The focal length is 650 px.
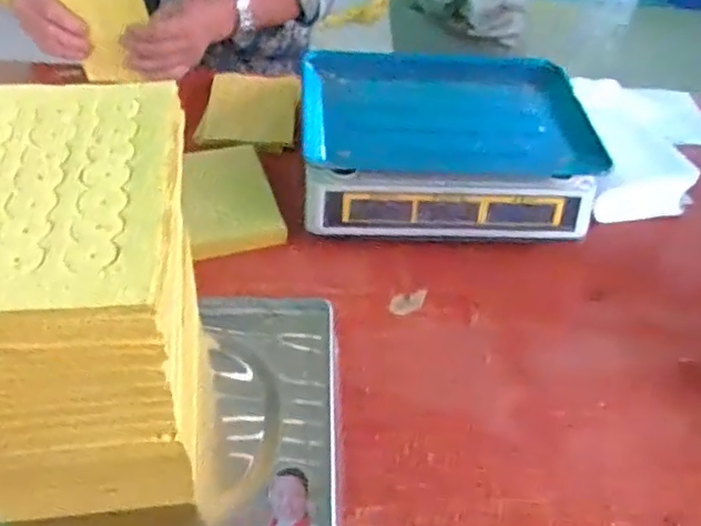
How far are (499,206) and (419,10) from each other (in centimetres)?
117.2

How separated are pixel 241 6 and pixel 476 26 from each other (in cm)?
92.7

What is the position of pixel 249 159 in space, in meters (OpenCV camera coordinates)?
(-0.115, -0.118, 0.734)

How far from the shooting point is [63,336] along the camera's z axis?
10.58 inches

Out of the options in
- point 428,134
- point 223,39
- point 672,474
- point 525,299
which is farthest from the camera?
point 223,39

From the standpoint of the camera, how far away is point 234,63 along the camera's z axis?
41.52 inches

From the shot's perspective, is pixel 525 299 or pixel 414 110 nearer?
pixel 525 299

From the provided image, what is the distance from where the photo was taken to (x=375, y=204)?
68.8 cm

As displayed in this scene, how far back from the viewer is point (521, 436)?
562mm

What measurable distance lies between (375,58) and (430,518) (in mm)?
542

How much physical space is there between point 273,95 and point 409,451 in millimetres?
540

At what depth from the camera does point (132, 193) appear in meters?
0.309

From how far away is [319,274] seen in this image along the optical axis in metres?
0.683

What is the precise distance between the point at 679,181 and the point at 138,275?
68.4cm

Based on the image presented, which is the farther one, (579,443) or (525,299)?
(525,299)

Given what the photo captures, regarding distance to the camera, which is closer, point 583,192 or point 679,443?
point 679,443

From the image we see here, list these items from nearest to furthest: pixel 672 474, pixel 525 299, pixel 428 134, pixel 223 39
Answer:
pixel 672 474, pixel 525 299, pixel 428 134, pixel 223 39

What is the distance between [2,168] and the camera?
1.032 feet

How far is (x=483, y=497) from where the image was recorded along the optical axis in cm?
52.5

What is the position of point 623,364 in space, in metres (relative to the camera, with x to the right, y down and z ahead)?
(0.261, 0.097, 0.619)

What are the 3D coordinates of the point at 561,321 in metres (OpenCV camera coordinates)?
(0.211, 0.058, 0.646)

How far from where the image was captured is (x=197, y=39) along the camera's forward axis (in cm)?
84.5

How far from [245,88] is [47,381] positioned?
0.674 m
